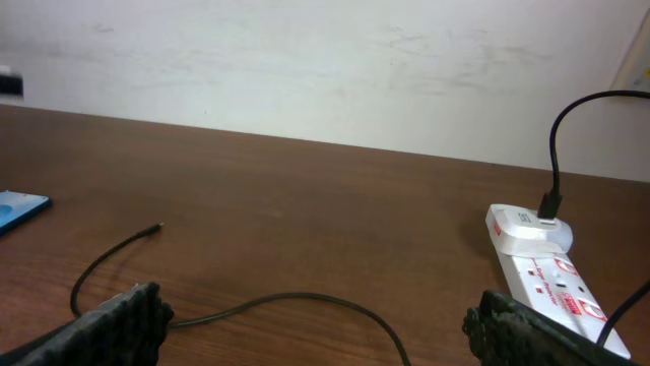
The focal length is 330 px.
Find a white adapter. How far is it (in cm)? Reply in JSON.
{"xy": [531, 240], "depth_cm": 32.4}
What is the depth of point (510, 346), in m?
0.08
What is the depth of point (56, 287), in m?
0.30
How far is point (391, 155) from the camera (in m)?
0.60
